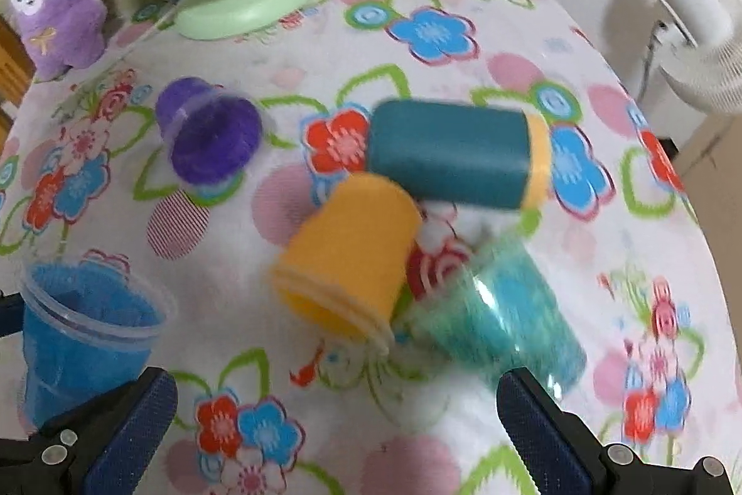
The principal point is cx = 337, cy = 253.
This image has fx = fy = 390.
Relative to the camera, what is the 3D location of the purple plush toy? Give three values in centimeters along the axes x right, y up, z backward. (-34.0, 30.2, -28.9)
